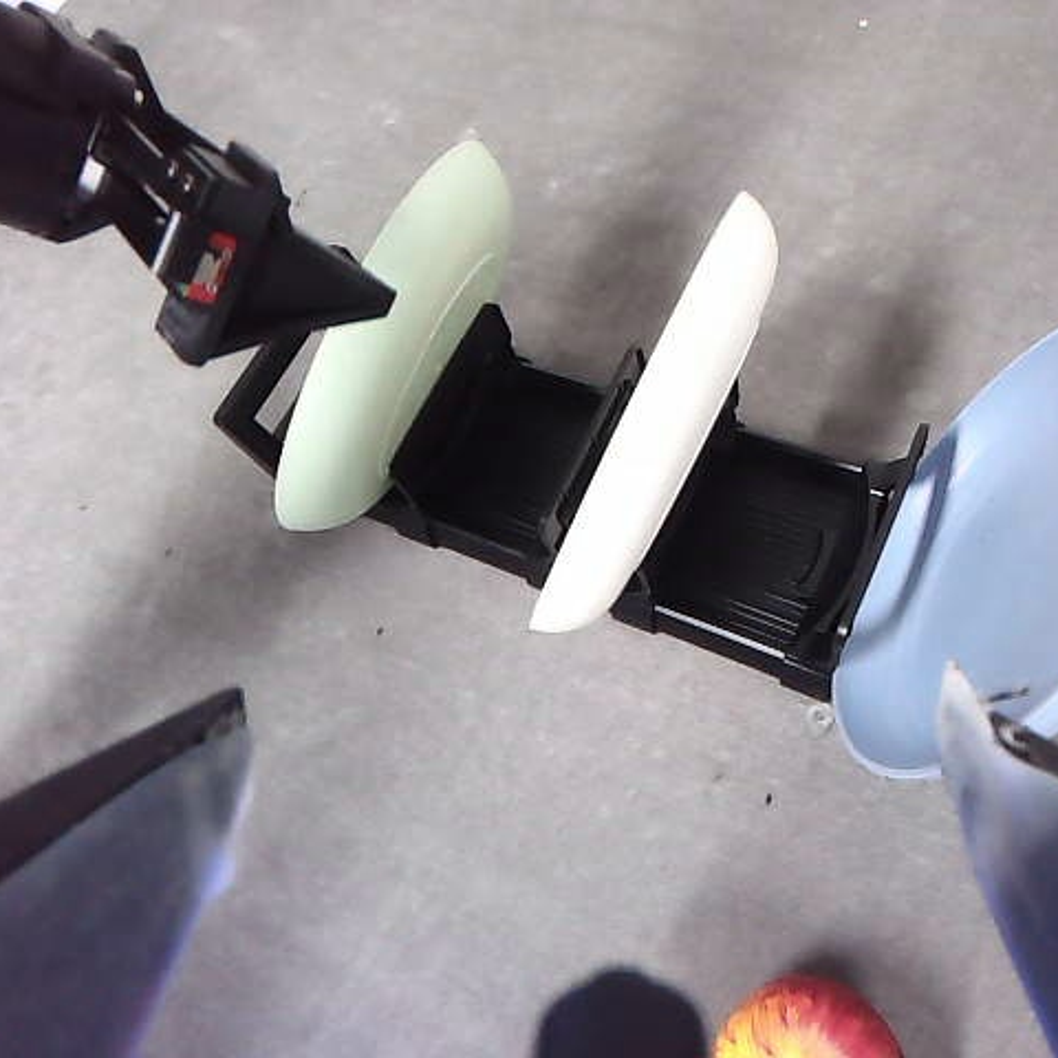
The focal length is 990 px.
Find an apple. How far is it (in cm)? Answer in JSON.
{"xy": [810, 1026], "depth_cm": 34.9}
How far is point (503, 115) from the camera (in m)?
0.670
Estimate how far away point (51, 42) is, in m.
0.294
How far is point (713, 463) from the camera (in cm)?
50.4
